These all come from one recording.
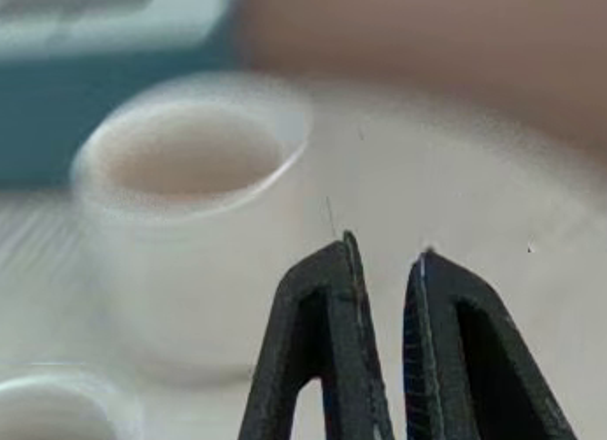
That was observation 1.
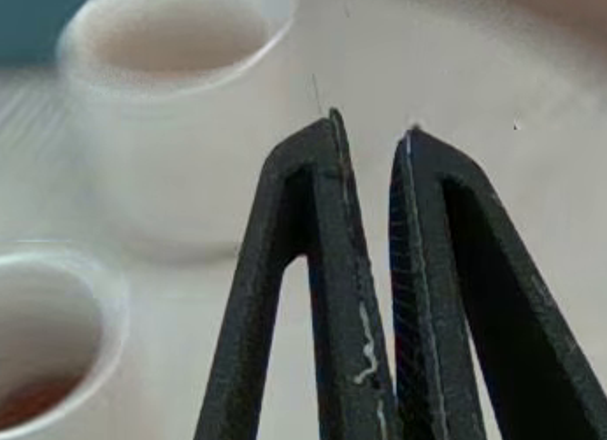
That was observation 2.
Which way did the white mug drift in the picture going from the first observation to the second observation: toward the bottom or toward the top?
toward the top

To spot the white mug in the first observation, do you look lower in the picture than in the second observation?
yes

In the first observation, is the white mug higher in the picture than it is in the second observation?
no

